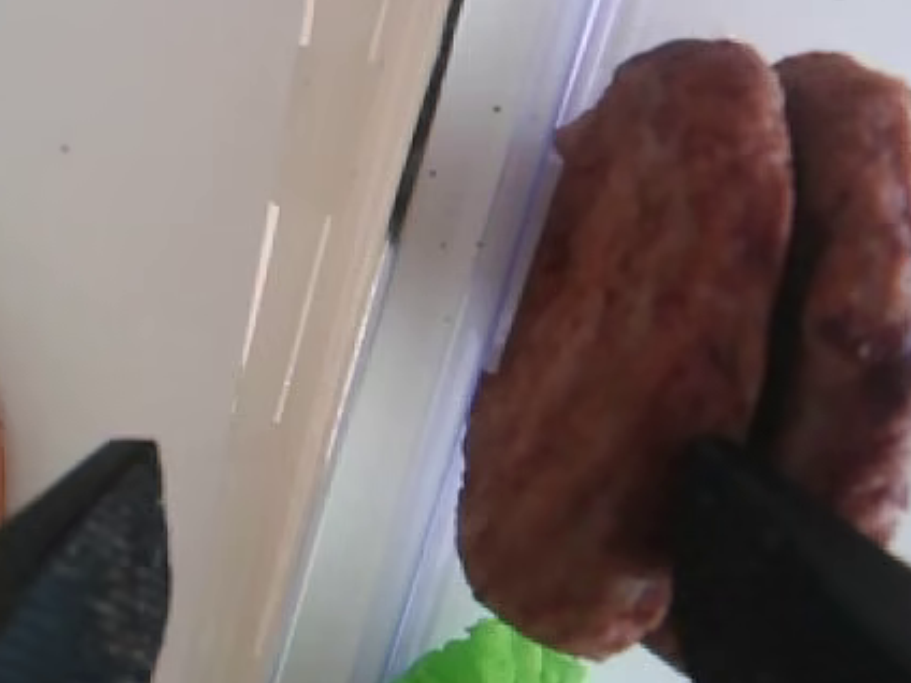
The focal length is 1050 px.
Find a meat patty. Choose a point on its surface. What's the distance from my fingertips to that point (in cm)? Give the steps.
Where the fingertips would meet: at (421, 506), depth ≈ 12.2 cm
Meat patty: at (637, 353), depth ≈ 12.1 cm
Forward = object depth − fingertip depth = 12.1 − 12.2 = -0.1 cm
Right of the fingertips ≈ 2.5 cm
Down from the fingertips ≈ -1.8 cm
Total distance = √(forward² + right² + down²) = √((-0.1)² + 2.5² + (-1.8)²) = 3.1 cm
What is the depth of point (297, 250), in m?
0.204
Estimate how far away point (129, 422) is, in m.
0.216
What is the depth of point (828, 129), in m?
0.130
